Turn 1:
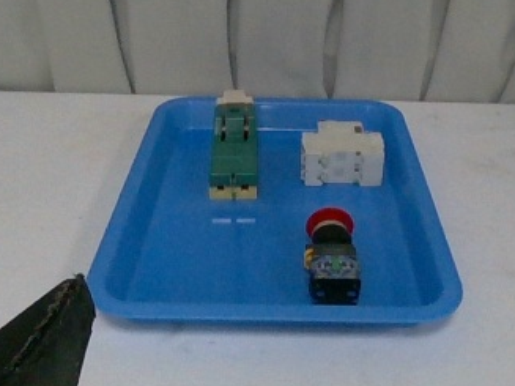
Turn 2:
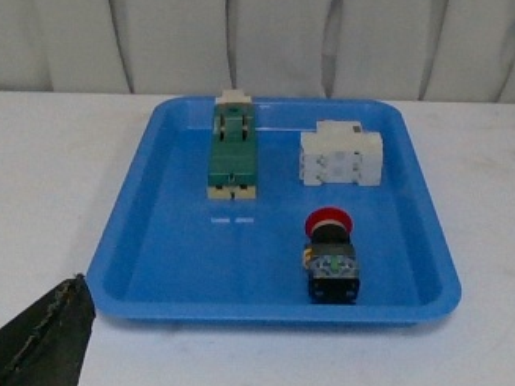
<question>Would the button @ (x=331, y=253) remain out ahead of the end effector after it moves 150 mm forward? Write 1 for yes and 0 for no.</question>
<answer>1</answer>
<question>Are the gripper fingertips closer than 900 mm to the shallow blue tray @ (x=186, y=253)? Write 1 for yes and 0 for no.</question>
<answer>1</answer>
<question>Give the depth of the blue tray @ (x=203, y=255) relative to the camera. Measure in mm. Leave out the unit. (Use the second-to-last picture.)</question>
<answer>507</answer>
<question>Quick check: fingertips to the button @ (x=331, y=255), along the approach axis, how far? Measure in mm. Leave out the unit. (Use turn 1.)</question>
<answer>283</answer>
